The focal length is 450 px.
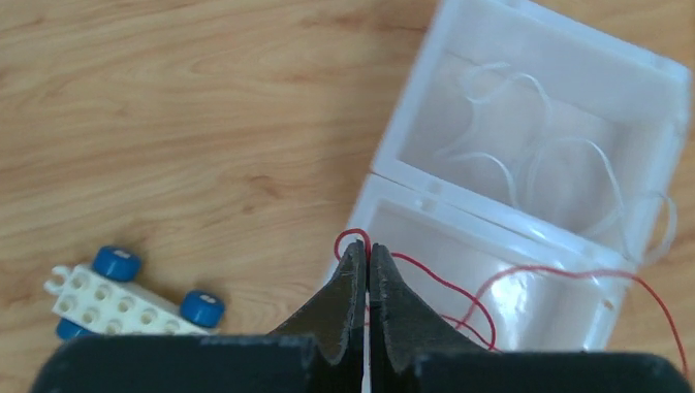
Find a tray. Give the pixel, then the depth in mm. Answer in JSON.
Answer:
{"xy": [490, 213], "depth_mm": 232}

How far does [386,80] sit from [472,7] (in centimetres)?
8.4

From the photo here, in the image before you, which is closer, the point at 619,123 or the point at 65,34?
the point at 619,123

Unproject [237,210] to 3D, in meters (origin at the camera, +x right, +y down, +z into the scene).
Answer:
(-0.076, 0.010, 0.314)

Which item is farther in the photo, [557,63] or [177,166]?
[177,166]

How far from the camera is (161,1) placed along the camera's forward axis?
32.4cm

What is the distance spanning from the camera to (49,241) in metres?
0.316

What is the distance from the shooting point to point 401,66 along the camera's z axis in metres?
0.318

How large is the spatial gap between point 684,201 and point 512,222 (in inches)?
6.87

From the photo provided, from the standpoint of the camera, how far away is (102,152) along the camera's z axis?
319 millimetres

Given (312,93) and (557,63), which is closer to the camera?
(557,63)

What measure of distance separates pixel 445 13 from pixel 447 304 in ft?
0.614

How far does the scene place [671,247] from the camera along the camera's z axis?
306 mm

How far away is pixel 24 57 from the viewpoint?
32.4 cm

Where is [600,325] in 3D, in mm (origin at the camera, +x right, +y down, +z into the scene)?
(154, 79, 261)

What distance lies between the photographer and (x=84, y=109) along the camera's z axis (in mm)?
321

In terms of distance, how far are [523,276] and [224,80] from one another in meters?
0.250

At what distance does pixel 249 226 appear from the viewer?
31.3 cm
